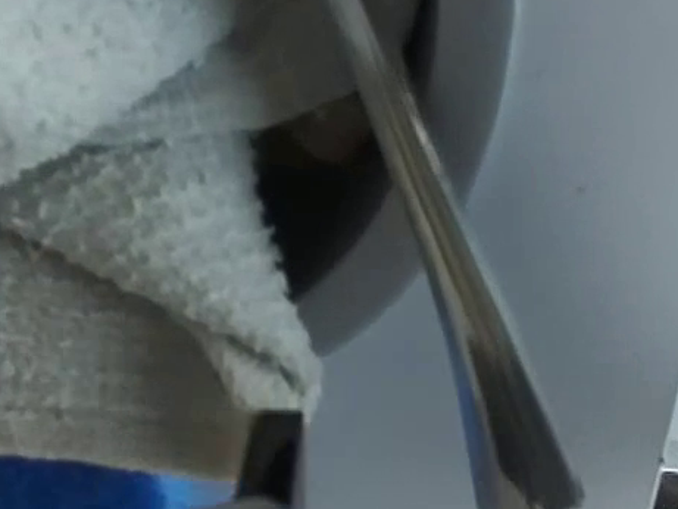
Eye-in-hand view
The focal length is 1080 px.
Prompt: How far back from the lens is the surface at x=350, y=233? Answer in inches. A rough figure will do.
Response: 7 inches.

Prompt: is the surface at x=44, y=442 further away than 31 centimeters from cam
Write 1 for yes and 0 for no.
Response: 0

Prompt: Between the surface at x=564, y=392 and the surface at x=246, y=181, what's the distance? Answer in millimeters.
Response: 63 millimeters.

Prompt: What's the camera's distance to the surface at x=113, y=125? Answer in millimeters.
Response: 170 millimeters.

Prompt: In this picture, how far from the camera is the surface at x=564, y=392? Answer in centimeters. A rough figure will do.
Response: 18 centimeters.

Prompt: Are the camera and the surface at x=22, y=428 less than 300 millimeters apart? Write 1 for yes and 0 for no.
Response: 1

